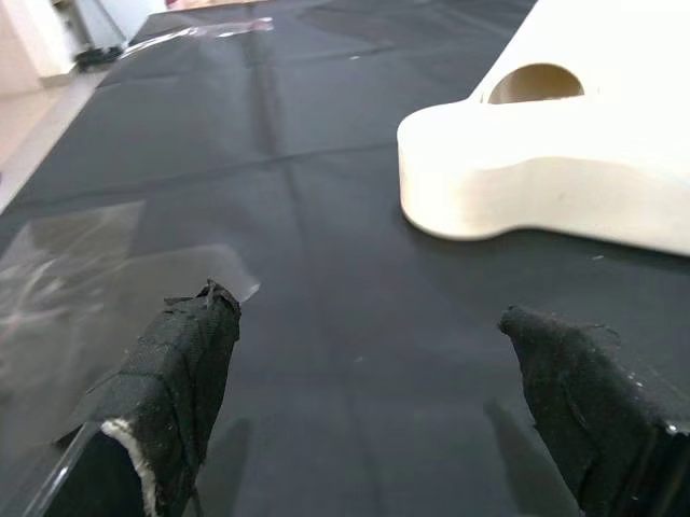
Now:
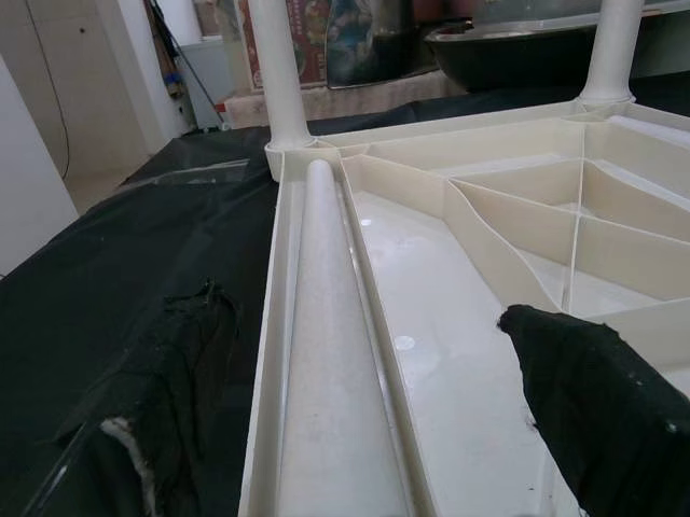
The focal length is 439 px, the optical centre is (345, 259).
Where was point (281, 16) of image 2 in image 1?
out of view
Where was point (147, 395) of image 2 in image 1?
on the gripper
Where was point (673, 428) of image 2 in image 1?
on the gripper
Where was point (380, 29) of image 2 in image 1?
out of view
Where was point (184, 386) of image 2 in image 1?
on the gripper
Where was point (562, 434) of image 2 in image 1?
on the gripper
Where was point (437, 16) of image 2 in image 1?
out of view
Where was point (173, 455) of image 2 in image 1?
on the gripper
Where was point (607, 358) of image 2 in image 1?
on the gripper
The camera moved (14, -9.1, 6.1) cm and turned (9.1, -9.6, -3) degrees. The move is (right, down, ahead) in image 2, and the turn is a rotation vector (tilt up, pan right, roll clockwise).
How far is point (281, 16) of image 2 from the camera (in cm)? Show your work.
Match in image 1: out of view, so can't triangulate
Depth by eye ≈ 39.4 cm
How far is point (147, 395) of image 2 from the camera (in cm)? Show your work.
Match in image 1: it moves with the camera, so can't triangulate
Depth by eye ≈ 6.1 cm
